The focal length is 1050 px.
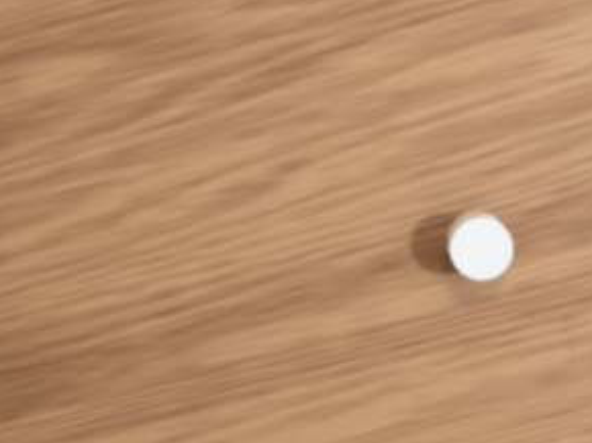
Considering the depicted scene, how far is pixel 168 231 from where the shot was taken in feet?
1.013

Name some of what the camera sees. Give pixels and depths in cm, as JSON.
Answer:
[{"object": "cap", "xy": [478, 245], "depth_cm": 29.1}]

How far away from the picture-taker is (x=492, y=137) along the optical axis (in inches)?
11.76

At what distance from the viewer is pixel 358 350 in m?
0.311

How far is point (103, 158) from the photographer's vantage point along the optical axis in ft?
1.006
